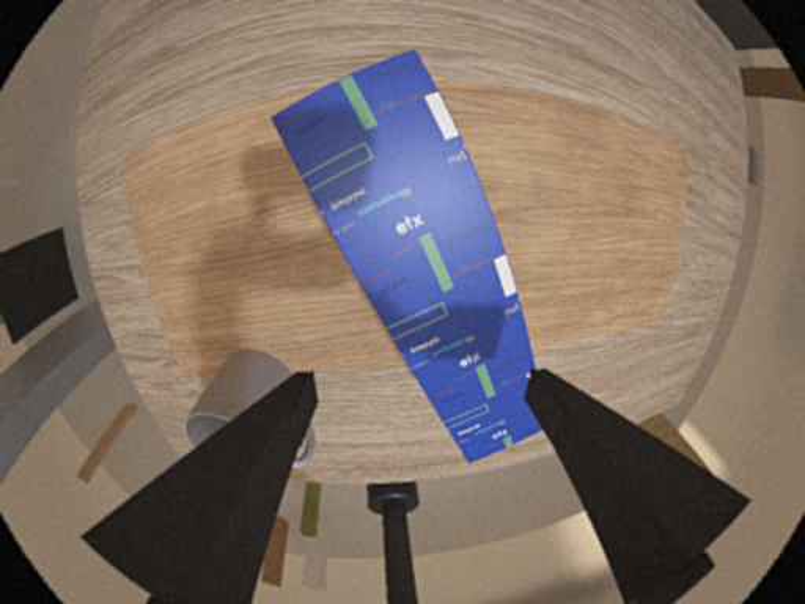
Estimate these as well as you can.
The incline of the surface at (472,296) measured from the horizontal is 0°.
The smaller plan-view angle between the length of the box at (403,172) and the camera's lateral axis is 65°.
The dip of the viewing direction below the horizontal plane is 65°.
